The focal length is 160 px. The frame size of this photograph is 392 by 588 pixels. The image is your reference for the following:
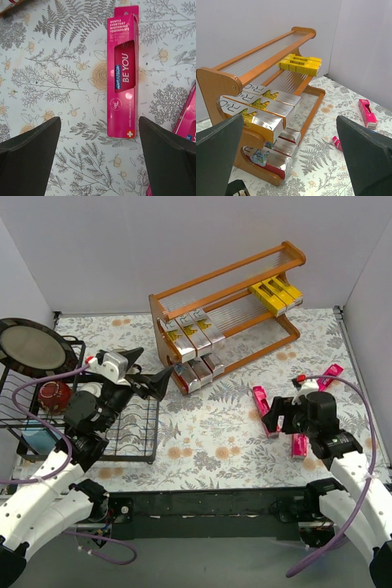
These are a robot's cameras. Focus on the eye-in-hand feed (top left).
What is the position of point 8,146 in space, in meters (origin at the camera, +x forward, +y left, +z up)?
(0.080, 0.045, -0.024)

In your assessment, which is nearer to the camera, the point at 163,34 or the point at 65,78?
the point at 163,34

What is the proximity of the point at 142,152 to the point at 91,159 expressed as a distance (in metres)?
0.077

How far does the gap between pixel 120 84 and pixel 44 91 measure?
0.144m

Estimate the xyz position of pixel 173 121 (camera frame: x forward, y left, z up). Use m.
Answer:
(0.212, -0.101, -0.032)

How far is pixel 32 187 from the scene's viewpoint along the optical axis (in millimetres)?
91

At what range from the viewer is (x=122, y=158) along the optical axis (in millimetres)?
230

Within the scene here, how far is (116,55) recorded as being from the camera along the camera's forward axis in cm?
20.4

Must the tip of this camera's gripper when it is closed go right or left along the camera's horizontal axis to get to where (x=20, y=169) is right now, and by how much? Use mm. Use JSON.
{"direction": "left", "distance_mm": 39}

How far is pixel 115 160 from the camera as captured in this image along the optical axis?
0.764ft

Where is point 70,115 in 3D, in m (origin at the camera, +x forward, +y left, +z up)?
(0.260, 0.045, -0.028)

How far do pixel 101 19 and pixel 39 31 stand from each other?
11.7 cm

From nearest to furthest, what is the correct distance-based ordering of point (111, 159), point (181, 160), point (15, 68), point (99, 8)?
point (181, 160)
point (111, 159)
point (99, 8)
point (15, 68)

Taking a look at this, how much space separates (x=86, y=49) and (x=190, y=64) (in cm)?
15.3

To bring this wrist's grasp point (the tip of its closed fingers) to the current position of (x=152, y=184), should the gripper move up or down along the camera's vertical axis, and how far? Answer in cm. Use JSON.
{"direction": "down", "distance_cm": 4.0}

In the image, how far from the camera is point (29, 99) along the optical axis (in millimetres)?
288

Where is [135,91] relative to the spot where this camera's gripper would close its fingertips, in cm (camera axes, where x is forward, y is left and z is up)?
(5.3, -4.7, 2.8)

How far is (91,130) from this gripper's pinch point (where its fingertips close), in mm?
103

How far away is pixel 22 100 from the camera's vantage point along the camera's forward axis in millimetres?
293

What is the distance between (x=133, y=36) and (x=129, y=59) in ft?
0.097

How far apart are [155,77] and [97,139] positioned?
0.406 feet

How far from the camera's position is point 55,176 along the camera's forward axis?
26.2cm

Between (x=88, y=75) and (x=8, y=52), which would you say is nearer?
(x=88, y=75)

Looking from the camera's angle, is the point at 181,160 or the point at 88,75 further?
the point at 88,75

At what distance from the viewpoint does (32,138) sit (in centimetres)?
9.3

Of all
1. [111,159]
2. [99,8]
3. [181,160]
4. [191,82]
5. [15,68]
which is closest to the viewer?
[181,160]

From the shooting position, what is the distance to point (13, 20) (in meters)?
0.312
